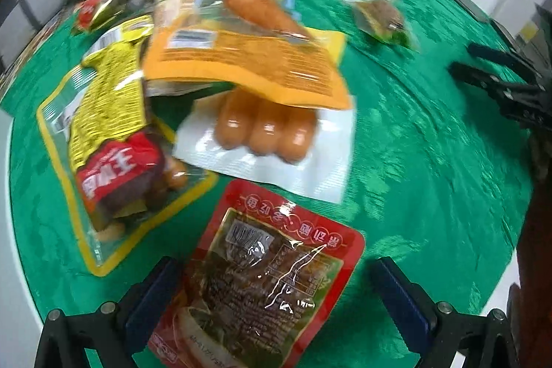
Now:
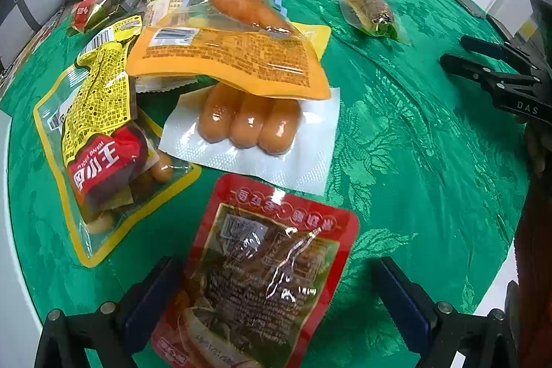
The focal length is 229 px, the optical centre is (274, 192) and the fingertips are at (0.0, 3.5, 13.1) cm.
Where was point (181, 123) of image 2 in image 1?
[196, 129]
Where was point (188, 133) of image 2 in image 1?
[203, 139]
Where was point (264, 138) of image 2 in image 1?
[281, 146]
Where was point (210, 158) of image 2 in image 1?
[226, 165]
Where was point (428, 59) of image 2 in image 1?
[437, 66]
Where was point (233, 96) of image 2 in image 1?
[251, 102]
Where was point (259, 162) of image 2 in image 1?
[276, 169]
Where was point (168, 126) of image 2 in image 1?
[182, 132]
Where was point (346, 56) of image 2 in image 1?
[360, 63]
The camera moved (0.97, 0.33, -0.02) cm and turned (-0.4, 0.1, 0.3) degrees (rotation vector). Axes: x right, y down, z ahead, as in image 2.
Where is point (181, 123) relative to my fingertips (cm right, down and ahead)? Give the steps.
Match in image 1: (196, 129)
Lens distortion: too large to triangulate
Depth by eye ≈ 12.2 cm
Right of the camera ≈ -5.4 cm
Down from the camera ≈ -4.1 cm
Offset = (right, down, depth) − fingertips = (-5.4, -4.1, 12.2) − (0.0, 3.5, 13.1) = (-5.4, -7.6, -0.9) cm
Between the fingers? no
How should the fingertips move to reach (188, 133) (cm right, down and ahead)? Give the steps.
Match in image 1: (203, 139)
Lens distortion: too large to triangulate
Depth by eye ≈ 12.2 cm
Right of the camera ≈ -5.0 cm
Down from the camera ≈ -3.4 cm
Offset = (right, down, depth) − fingertips = (-5.0, -3.4, 12.2) − (0.0, 3.5, 13.1) = (-5.0, -6.9, -0.9) cm
Between the fingers? no
